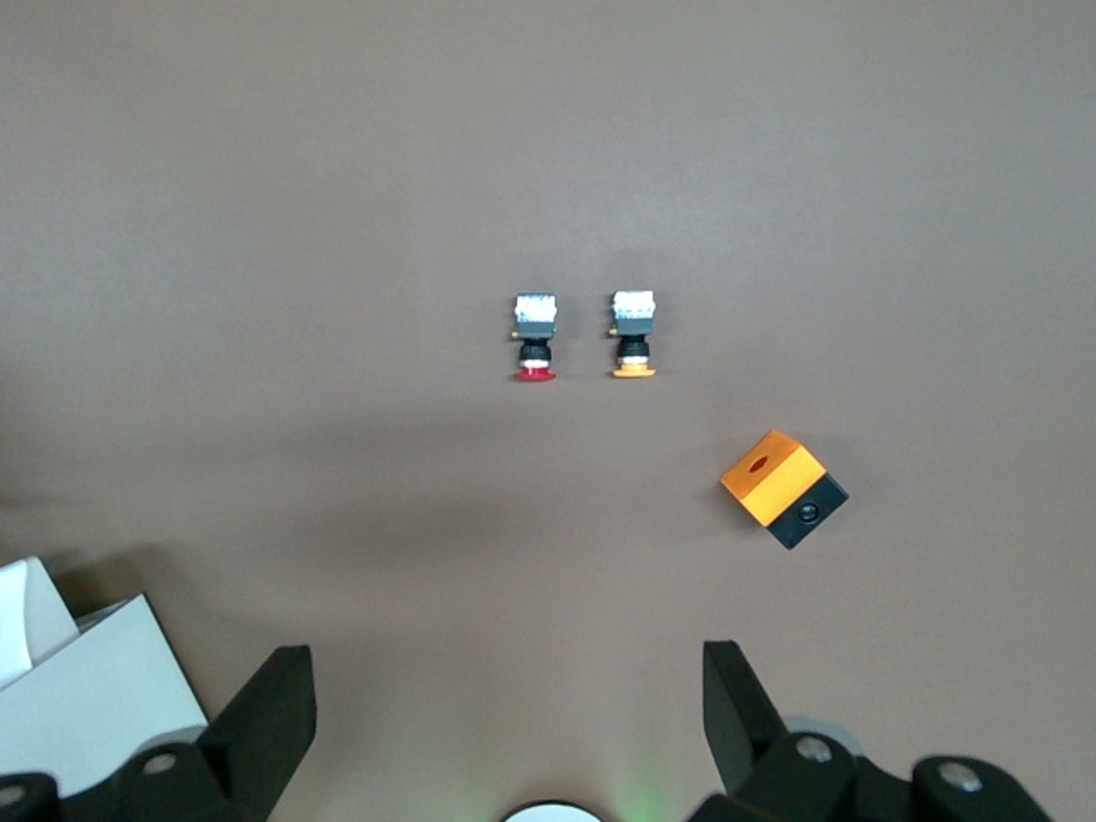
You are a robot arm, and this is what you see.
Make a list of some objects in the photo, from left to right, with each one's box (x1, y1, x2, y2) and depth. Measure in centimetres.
white box: [0, 575, 207, 796]; 57.7 cm
yellow push button switch: [721, 430, 825, 527]; 56.9 cm
orange and black box: [721, 430, 848, 548]; 56.8 cm

